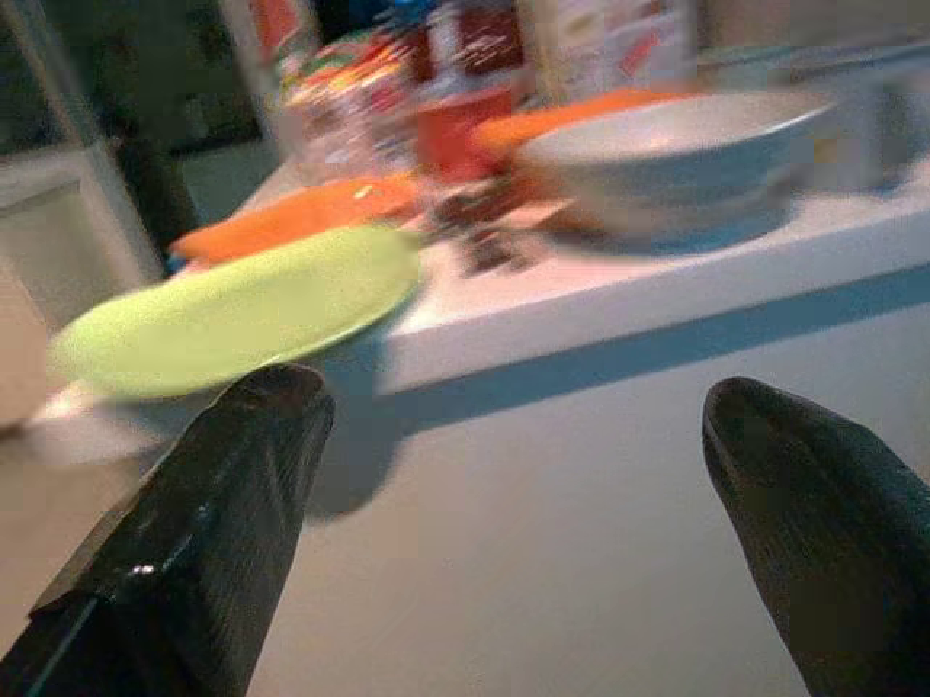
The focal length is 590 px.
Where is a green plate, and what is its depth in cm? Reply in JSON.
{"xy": [185, 334], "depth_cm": 37.7}
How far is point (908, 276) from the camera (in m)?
0.353
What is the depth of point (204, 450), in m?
0.070
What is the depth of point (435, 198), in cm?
57.2
